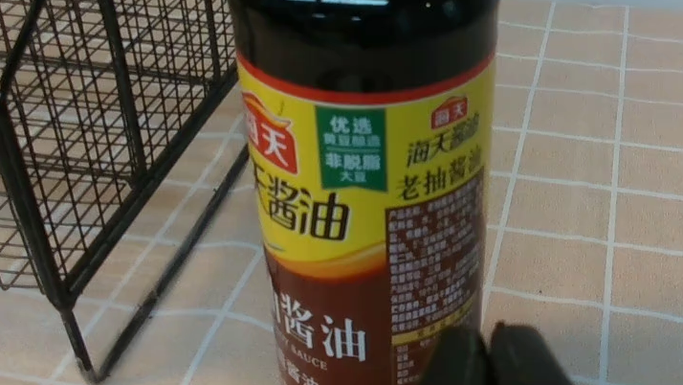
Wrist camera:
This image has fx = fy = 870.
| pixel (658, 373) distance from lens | 31.9 centimetres |
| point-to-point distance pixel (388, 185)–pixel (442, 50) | 3.3 centimetres |
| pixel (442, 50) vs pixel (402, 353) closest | pixel (442, 50) |
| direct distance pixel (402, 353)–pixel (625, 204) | 21.5 centimetres |
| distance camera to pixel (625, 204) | 39.6 centimetres |
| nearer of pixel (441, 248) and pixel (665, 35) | pixel (441, 248) |
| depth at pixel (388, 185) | 18.7 centimetres |
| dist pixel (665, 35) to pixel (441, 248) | 37.8 centimetres |
